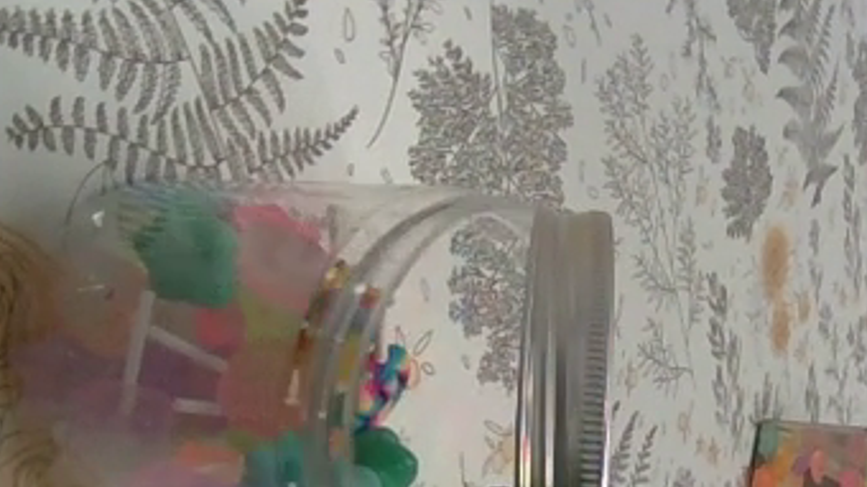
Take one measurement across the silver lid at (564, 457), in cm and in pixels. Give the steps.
Physical span: about 1.1 cm
Opposite edges: (519, 456), (606, 459)
Span in pixels = sqrt((606 - 519)^2 + (459 - 456)^2) = 87 px
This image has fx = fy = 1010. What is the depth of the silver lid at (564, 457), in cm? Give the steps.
Depth = focal length * physical span / span in pixels = 1010 * 1.1 / 87 = 12.8 cm
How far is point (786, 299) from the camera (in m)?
0.57
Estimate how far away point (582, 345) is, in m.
0.14
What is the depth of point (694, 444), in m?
0.49
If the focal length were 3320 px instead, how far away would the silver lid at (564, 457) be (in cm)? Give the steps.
Depth = focal length * physical span / span in pixels = 3320 * 1.1 / 87 = 42.0 cm
